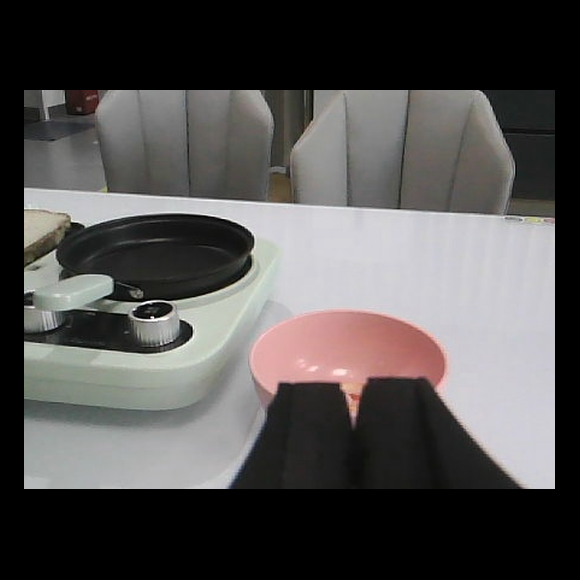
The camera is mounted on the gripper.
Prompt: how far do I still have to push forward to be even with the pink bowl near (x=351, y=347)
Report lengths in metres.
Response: 0.29

